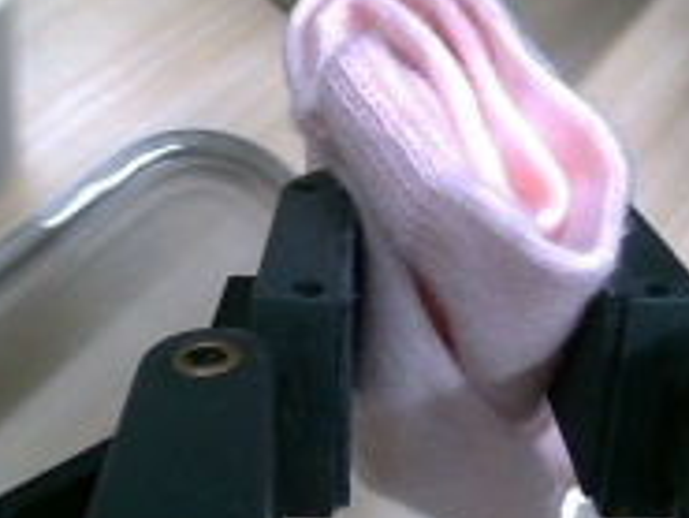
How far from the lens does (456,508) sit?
10.4 cm

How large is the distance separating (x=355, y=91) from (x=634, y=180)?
0.197m

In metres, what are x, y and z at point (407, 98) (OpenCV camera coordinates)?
(0.007, -0.017, 0.085)

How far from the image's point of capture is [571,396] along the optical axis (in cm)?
9.0

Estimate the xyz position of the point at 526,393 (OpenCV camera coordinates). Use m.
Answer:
(0.021, 0.016, 0.094)

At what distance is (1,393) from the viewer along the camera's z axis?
18.5 cm

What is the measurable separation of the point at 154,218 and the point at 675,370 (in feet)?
0.510

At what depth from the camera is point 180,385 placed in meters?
0.069

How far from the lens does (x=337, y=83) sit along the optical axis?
86 mm

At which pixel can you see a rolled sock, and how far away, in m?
(459, 229), 0.083 m

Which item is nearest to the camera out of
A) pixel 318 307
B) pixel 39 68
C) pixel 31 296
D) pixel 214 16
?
pixel 318 307

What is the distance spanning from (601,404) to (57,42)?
19.0cm

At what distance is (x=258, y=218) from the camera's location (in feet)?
0.713

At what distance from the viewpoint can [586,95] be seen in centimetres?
26.7

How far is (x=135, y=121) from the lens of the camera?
0.220 metres

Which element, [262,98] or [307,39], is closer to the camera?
[307,39]

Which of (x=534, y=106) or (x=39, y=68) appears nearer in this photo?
(x=534, y=106)

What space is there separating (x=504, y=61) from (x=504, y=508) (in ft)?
0.183
